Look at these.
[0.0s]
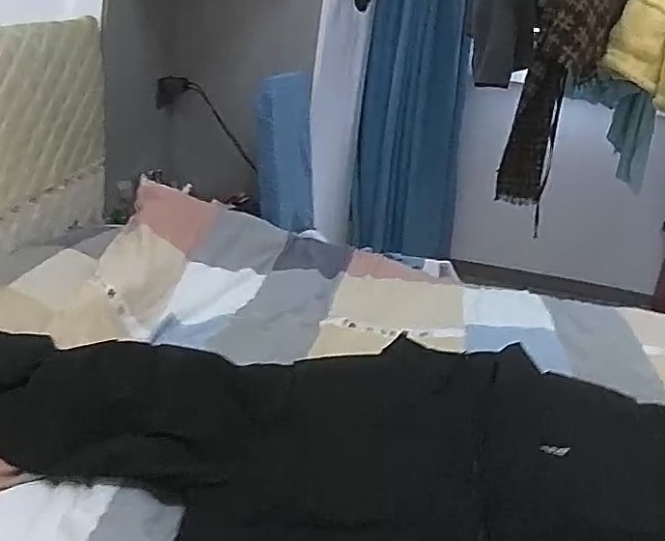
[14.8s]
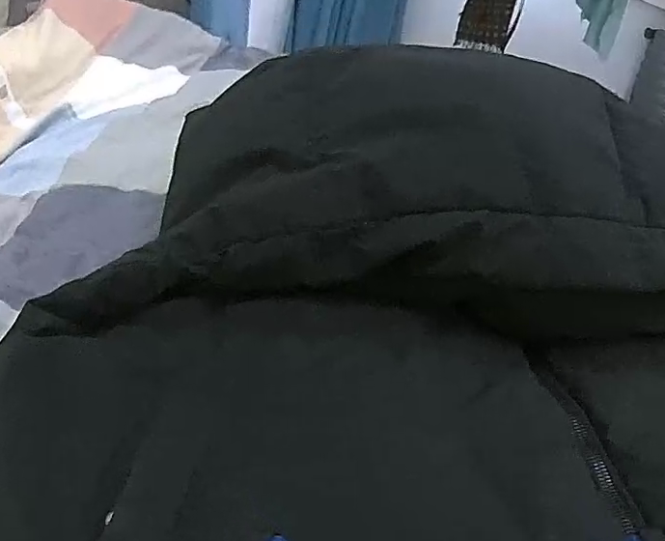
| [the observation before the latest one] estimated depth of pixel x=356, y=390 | 0.73 meters |
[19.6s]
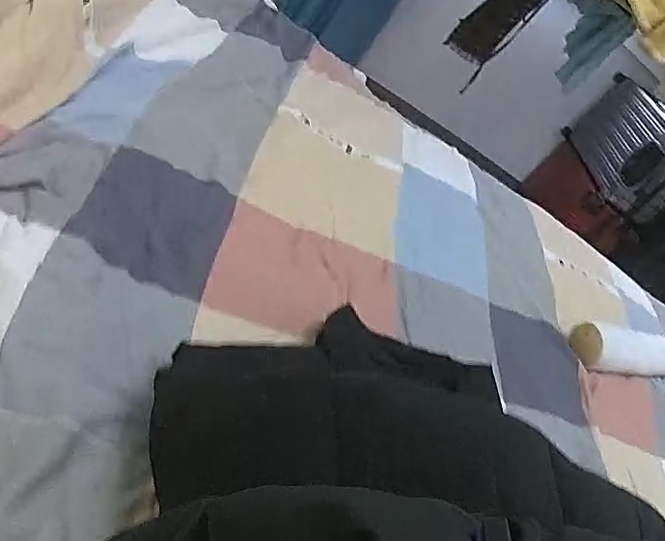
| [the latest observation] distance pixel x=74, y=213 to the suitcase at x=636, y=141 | 2.09 meters |
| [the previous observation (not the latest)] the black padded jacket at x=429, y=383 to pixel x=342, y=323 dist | 0.06 meters |
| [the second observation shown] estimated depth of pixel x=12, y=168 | 0.53 meters |
